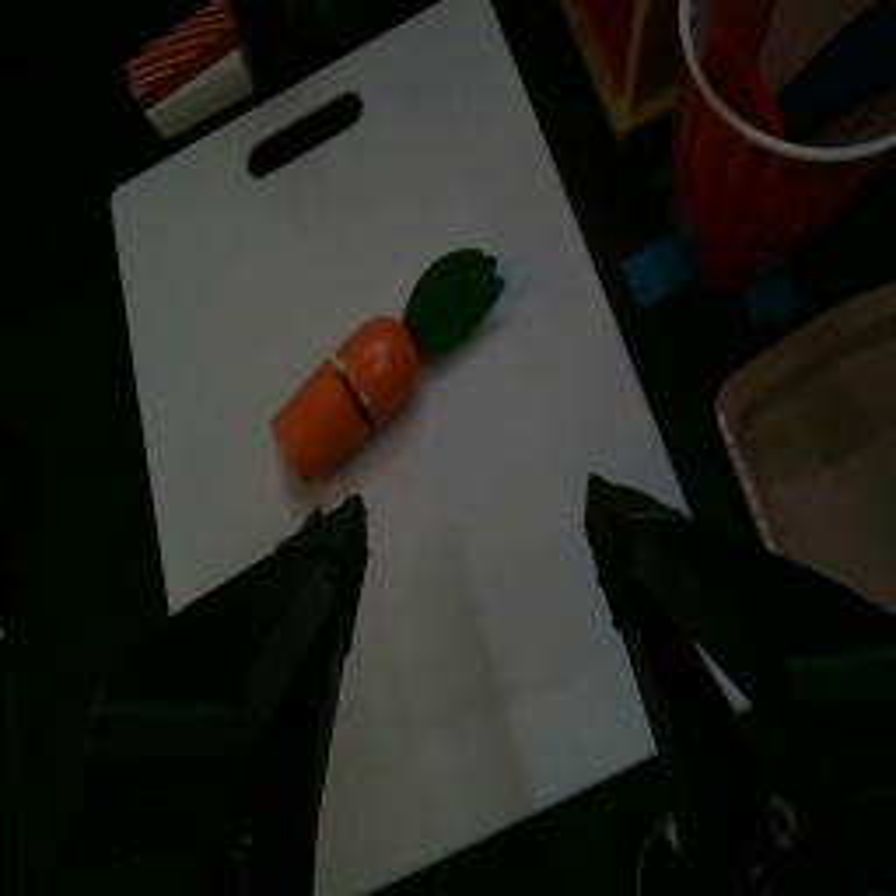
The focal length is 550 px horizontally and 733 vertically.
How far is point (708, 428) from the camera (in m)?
0.275
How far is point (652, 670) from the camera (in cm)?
11.3
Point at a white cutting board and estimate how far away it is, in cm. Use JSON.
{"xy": [250, 316], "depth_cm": 32.4}
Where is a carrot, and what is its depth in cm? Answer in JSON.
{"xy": [369, 379], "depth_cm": 26.7}
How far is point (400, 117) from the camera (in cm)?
34.2
